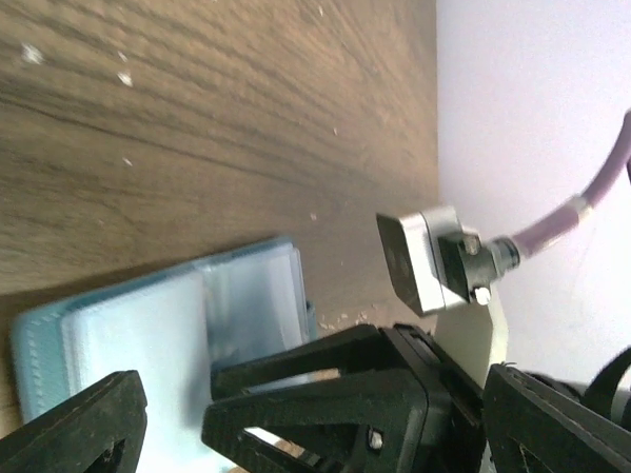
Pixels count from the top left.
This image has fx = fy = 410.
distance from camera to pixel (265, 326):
202 mm
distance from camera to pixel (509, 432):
81 mm
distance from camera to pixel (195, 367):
163 mm
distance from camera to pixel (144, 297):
144 mm
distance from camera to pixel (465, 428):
137 mm
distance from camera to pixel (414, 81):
565 mm
